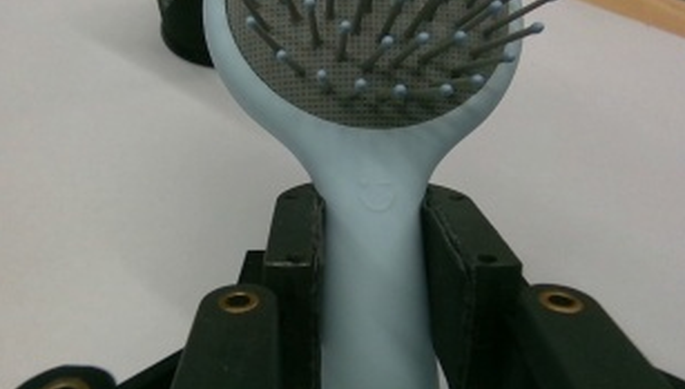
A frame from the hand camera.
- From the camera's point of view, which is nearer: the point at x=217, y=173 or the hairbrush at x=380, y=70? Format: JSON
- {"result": "hairbrush at x=380, y=70"}
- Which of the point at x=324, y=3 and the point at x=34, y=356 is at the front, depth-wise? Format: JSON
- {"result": "point at x=324, y=3"}
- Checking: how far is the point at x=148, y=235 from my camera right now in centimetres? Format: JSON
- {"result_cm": 19.4}
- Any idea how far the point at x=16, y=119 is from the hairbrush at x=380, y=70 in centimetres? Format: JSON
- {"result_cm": 21.1}
